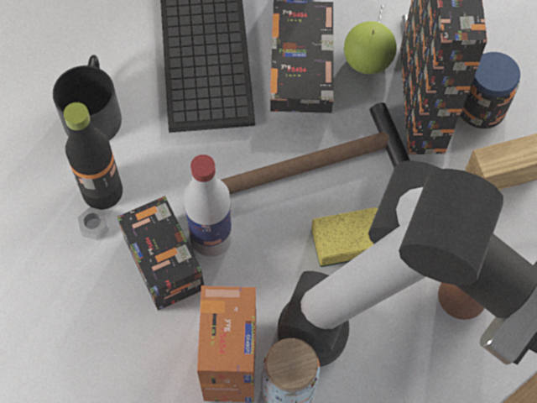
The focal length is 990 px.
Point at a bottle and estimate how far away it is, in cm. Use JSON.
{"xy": [91, 159], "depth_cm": 129.7}
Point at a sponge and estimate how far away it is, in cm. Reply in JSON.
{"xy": [341, 236], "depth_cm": 137.7}
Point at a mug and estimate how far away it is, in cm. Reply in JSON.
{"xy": [91, 94], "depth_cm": 150.1}
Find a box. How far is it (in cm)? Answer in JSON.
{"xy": [439, 68], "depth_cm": 125.2}
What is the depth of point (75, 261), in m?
1.397
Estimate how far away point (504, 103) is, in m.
1.421
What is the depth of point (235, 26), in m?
1.542
